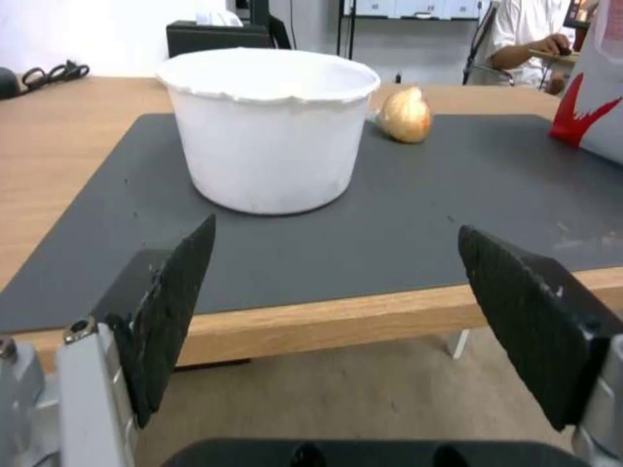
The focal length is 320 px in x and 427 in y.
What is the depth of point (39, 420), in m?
0.072
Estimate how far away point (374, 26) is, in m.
2.912
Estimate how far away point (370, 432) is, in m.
1.032
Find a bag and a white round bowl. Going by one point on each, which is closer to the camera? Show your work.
Bag: pixel (589, 115), depth ≈ 50.4 cm
White round bowl: pixel (271, 119), depth ≈ 27.7 cm
Comparison: 27.7 < 50.4
Closer to the camera: white round bowl
